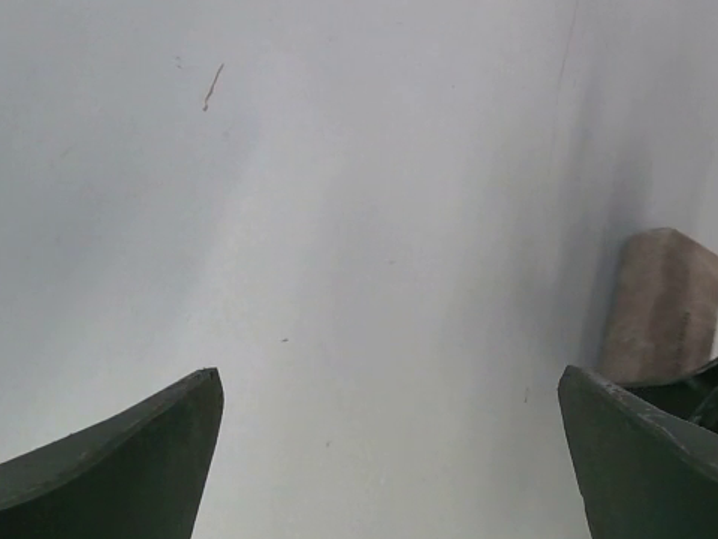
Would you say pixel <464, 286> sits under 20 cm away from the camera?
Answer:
nope
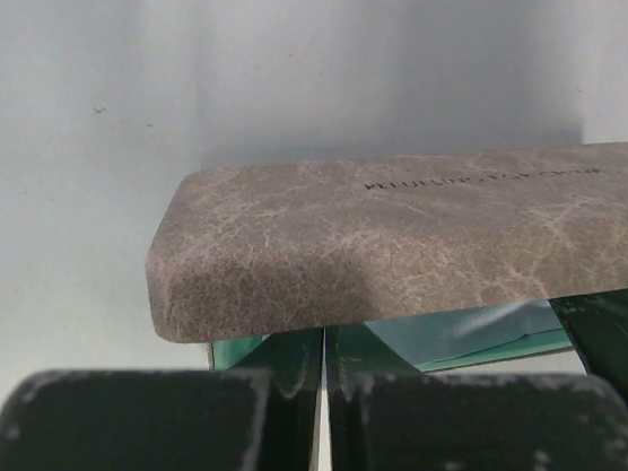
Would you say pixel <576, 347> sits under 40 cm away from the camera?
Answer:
yep
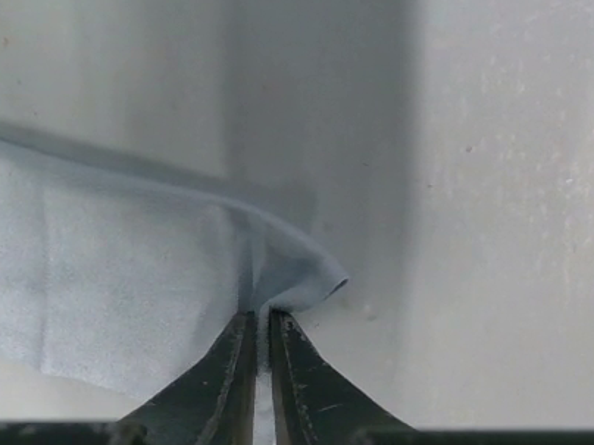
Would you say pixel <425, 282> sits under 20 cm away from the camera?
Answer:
yep
